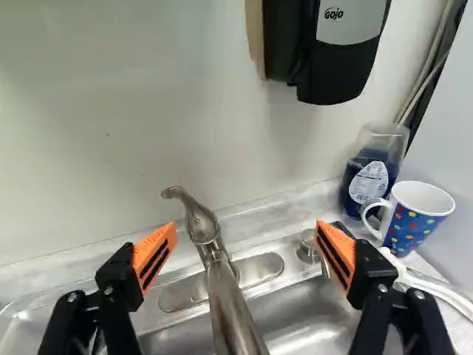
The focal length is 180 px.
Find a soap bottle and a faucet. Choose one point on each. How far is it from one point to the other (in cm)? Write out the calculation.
Soap bottle: at (373, 164), depth ≈ 32.8 cm
Faucet: at (237, 336), depth ≈ 13.3 cm
Gap across the image ≈ 29.2 cm
Depth gap = 32.8 - 13.3 = 19.5 cm
Total distance = sqrt(gap across the image^2 + depth gap^2) = sqrt(29.2^2 + 19.5^2) = 35.1 cm
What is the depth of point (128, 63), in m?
0.219
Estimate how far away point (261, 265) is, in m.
0.381
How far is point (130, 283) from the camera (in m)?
0.112
